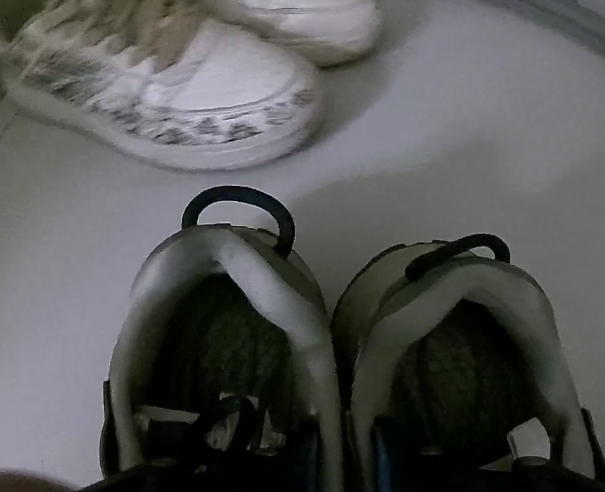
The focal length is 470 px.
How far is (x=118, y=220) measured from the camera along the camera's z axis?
298mm

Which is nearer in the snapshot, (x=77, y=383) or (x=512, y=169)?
(x=77, y=383)

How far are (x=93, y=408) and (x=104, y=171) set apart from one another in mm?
163

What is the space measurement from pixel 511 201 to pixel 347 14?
0.589 feet

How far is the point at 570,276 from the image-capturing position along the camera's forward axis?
271mm

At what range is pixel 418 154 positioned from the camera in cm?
31.1

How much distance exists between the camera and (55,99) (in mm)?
322

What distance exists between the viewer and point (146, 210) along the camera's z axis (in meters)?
0.30

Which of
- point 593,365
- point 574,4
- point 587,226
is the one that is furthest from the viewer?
point 574,4

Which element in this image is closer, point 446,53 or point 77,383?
point 77,383

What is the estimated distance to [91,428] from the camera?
24.1 cm

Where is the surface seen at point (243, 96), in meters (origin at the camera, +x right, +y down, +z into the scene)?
(-0.038, -0.093, 0.283)

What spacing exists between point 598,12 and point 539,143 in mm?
172

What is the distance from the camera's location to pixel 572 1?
13.54 inches

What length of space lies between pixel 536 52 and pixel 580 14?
0.215ft

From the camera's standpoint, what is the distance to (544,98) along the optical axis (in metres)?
0.34

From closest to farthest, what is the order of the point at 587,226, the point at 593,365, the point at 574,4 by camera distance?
1. the point at 593,365
2. the point at 587,226
3. the point at 574,4

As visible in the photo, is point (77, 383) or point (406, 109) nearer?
point (77, 383)

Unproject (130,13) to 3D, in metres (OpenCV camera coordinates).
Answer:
(-0.115, -0.156, 0.270)

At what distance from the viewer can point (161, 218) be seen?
29.7cm

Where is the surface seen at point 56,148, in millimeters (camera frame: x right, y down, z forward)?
(-192, -81, 329)

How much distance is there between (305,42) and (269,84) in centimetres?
7.1

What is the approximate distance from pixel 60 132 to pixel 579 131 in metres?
0.41
